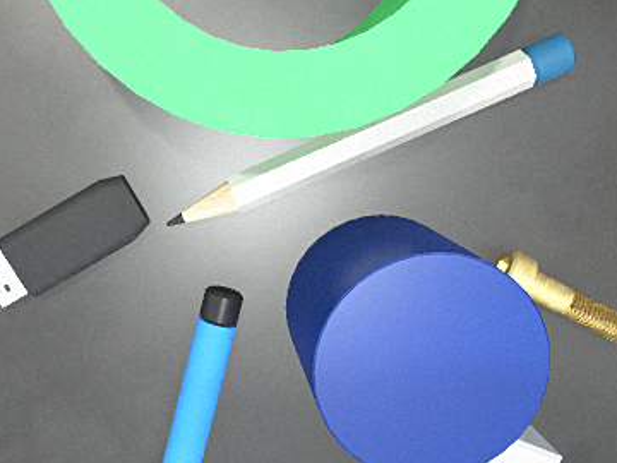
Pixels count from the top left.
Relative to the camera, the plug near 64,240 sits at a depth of 211 mm.
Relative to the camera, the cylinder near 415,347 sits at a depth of 181 mm.
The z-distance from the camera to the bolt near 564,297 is 233 mm.
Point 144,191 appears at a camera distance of 222 mm.
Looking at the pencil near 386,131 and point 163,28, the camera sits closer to point 163,28.
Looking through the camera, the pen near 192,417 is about 223 mm away.
